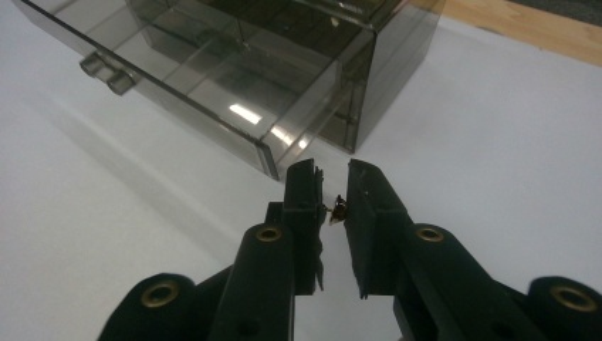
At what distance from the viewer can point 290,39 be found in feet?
0.573

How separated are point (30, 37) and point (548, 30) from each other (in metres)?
0.554

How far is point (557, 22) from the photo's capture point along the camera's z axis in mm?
333

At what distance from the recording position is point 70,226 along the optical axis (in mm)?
214

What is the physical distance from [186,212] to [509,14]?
395mm

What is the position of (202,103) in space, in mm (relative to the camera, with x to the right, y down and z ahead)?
(-85, -58, 268)

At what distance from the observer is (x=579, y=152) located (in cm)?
22.7

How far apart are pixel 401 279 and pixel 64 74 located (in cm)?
35.6

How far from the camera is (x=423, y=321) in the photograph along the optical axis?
0.065 meters

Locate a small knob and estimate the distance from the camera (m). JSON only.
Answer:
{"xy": [107, 74], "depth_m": 0.168}

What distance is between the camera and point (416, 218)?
20.7cm

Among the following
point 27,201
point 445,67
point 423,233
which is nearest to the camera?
point 423,233

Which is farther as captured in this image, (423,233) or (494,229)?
(494,229)

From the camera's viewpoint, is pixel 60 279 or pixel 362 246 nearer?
pixel 362 246

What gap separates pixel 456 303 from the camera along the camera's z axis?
0.166 ft

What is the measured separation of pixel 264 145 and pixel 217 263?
0.357 ft

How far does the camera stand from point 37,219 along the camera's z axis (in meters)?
0.217

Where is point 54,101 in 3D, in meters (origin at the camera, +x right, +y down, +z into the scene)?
(-0.223, -0.062, 0.277)
